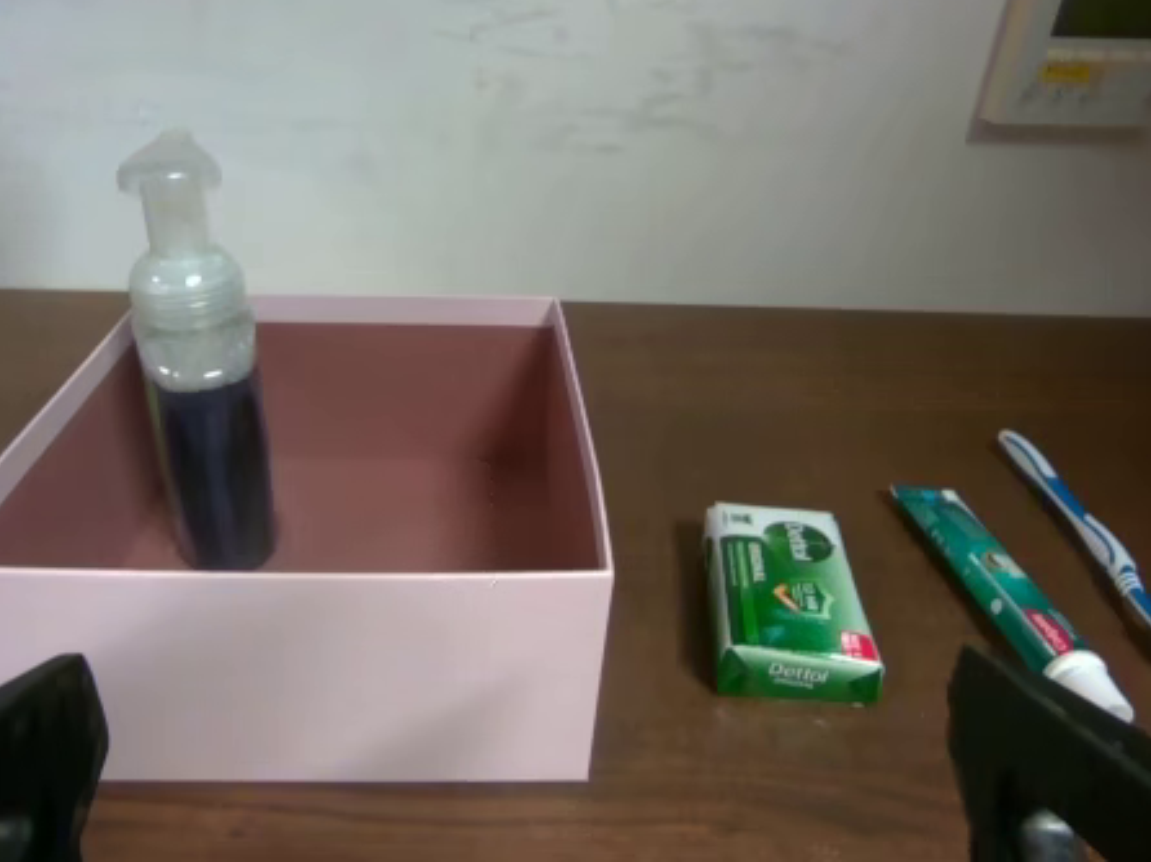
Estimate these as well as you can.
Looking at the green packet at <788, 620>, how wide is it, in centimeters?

5.5

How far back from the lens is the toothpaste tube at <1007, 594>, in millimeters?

335

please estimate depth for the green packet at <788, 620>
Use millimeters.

307

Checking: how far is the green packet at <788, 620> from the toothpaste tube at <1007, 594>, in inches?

4.0

